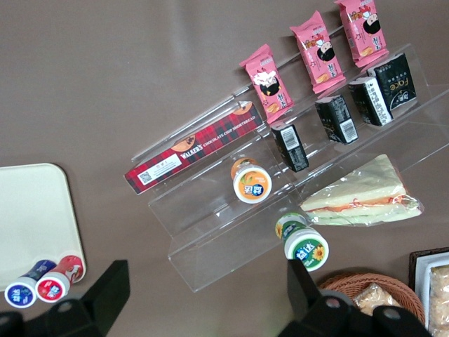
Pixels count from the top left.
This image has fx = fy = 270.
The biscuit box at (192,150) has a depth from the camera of 17.1 in.
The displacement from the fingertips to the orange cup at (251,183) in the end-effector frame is 1.7 in right, 0.1 in up and 9.3 in forward.
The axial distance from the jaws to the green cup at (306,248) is 7.4 in.
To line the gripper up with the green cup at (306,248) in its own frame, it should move 4.4 in right and 2.9 in down.
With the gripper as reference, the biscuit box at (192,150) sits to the left.
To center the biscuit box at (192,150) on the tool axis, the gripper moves 1.9 in left and 1.8 in up.
